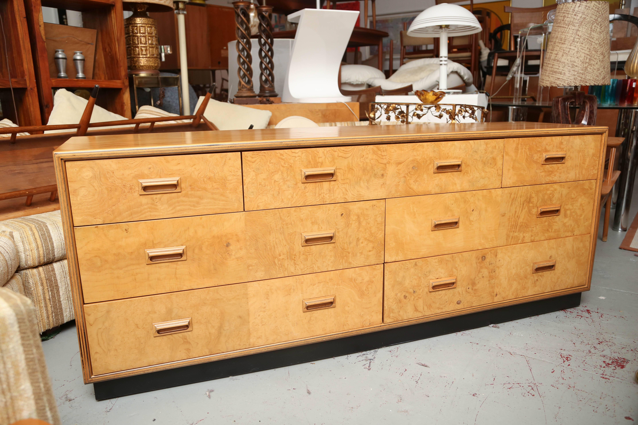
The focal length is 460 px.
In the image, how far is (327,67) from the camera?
335 cm

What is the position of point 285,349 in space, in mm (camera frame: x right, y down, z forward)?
(-112, 451, 1533)

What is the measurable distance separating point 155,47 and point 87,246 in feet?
8.87

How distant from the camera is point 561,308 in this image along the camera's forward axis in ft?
6.37

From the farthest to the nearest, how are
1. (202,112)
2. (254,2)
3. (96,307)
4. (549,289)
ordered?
(254,2) → (202,112) → (549,289) → (96,307)

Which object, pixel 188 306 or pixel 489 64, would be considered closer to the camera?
pixel 188 306

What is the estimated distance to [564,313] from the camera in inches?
75.0

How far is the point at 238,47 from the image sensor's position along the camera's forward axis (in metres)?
2.96

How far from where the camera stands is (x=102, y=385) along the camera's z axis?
1.37m

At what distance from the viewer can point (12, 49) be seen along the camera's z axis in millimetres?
2695

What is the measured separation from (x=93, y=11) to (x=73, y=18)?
133cm

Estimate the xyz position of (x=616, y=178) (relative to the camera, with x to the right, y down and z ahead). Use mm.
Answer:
(1702, -194, 2660)

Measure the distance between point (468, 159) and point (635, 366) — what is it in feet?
2.83

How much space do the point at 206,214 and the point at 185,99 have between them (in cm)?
232

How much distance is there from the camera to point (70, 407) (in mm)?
1343

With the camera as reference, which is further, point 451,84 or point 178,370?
point 451,84

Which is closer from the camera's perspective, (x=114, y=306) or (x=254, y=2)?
(x=114, y=306)

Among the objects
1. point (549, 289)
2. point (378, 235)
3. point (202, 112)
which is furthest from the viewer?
point (202, 112)

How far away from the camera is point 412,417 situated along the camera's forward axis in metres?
1.30

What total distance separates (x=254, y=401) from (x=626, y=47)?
178 inches

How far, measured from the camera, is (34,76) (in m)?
2.76

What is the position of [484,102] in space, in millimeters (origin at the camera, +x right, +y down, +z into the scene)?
(1022, -681, 2865)

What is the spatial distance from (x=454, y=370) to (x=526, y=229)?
0.62 meters
